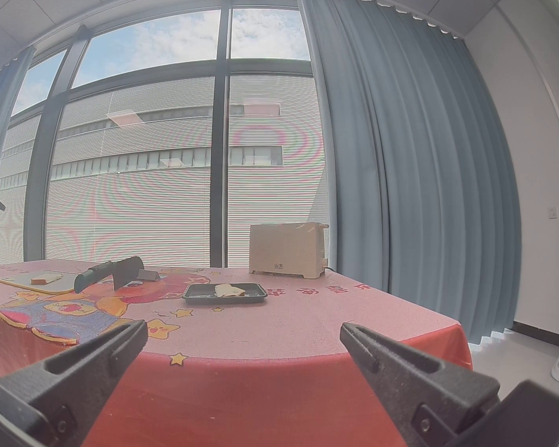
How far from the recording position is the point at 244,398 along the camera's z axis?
163 mm

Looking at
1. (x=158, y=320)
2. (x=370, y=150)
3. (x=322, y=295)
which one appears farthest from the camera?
(x=370, y=150)

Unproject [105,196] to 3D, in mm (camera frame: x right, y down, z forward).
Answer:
(-1080, -174, 1010)

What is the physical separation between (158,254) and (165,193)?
14.06 inches

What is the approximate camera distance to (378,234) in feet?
3.022

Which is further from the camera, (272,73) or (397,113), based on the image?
(272,73)

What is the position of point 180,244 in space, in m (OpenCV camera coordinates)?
(-0.543, 0.119, 1.057)

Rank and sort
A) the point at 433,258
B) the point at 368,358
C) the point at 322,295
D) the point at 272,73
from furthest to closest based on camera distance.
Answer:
1. the point at 272,73
2. the point at 433,258
3. the point at 322,295
4. the point at 368,358

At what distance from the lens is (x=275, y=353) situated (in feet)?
0.643

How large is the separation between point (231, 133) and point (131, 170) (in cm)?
65.0

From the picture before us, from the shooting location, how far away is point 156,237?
1.042 metres

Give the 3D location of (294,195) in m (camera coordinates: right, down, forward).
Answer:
(0.084, -0.151, 1.126)

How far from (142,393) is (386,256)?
42.52 inches

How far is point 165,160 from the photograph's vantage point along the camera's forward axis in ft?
3.489

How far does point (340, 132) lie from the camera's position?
3.187 ft

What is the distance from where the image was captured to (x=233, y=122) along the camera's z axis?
3.620 feet

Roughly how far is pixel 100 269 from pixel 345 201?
932 millimetres

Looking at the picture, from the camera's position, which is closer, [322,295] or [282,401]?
[282,401]

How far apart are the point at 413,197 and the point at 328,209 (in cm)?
50.5

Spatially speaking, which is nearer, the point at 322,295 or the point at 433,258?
the point at 322,295

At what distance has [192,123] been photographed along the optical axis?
1.092 m

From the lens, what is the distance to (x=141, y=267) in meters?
0.480

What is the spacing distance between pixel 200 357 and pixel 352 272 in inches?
33.97
